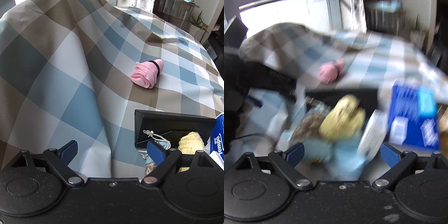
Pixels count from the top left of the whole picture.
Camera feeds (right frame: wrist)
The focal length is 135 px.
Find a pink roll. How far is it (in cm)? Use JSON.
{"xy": [330, 72], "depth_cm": 37.4}
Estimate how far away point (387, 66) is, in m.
0.431
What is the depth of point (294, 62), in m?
0.393
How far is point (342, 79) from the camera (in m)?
0.398
